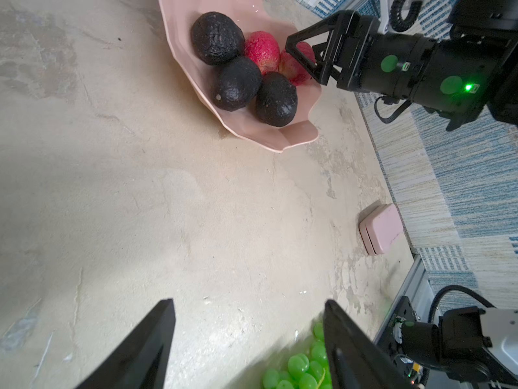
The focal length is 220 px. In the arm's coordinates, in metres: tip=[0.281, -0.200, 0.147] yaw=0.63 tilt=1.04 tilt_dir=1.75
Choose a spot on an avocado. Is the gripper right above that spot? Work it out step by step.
Avocado: at (217, 37)
Where the gripper would land: (156, 304)
Error right in the picture ≈ 0.008 m
Error up in the picture ≈ 0.255 m
Picture right, in the arm's axes = (cos(yaw), sin(yaw)) = (cos(0.63), sin(0.63)) = (0.808, 0.589)
Picture up, in the arm's axes = (-sin(yaw), cos(yaw)) = (-0.589, 0.808)
Move = error right × picture right + error up × picture up = 0.008 × (0.808, 0.589) + 0.255 × (-0.589, 0.808) = (-0.144, 0.211) m
New position = tip + move = (0.281, -0.200) + (-0.144, 0.211) = (0.137, 0.011) m
Length of the move = √((-0.144)² + 0.211²) = 0.255 m
Lined up (within 0.02 m)? 0.255 ≥ 0.02, so no
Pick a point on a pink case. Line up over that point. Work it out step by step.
Pink case: at (381, 229)
Where the gripper would land: (156, 304)
Error right in the picture ≈ 0.423 m
Error up in the picture ≈ 0.116 m
Picture right, in the arm's axes = (cos(yaw), sin(yaw)) = (cos(0.63), sin(0.63)) = (0.808, 0.589)
Picture up, in the arm's axes = (-sin(yaw), cos(yaw)) = (-0.589, 0.808)
Move = error right × picture right + error up × picture up = 0.423 × (0.808, 0.589) + 0.116 × (-0.589, 0.808) = (0.273, 0.343) m
New position = tip + move = (0.281, -0.200) + (0.273, 0.343) = (0.554, 0.143) m
Length of the move = √(0.273² + 0.343²) = 0.438 m
Lined up to begin with (within 0.02 m)? 0.438 ≥ 0.02, so no
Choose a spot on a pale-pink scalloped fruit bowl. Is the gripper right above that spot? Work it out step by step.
Pale-pink scalloped fruit bowl: at (204, 72)
Where the gripper would land: (156, 304)
Error right in the picture ≈ 0.011 m
Error up in the picture ≈ 0.241 m
Picture right, in the arm's axes = (cos(yaw), sin(yaw)) = (cos(0.63), sin(0.63)) = (0.808, 0.589)
Picture up, in the arm's axes = (-sin(yaw), cos(yaw)) = (-0.589, 0.808)
Move = error right × picture right + error up × picture up = 0.011 × (0.808, 0.589) + 0.241 × (-0.589, 0.808) = (-0.133, 0.201) m
New position = tip + move = (0.281, -0.200) + (-0.133, 0.201) = (0.148, 0.001) m
Length of the move = √((-0.133)² + 0.201²) = 0.241 m
Lined up (within 0.02 m)? 0.241 ≥ 0.02, so no
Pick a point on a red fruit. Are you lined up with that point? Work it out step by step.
Red fruit: at (260, 45)
Where the gripper would land: (156, 304)
Error right in the picture ≈ 0.069 m
Error up in the picture ≈ 0.290 m
Picture right, in the arm's axes = (cos(yaw), sin(yaw)) = (cos(0.63), sin(0.63)) = (0.808, 0.589)
Picture up, in the arm's axes = (-sin(yaw), cos(yaw)) = (-0.589, 0.808)
Move = error right × picture right + error up × picture up = 0.069 × (0.808, 0.589) + 0.290 × (-0.589, 0.808) = (-0.115, 0.275) m
New position = tip + move = (0.281, -0.200) + (-0.115, 0.275) = (0.166, 0.075) m
Length of the move = √((-0.115)² + 0.275²) = 0.298 m
Lined up (within 0.02 m)? 0.298 ≥ 0.02, so no
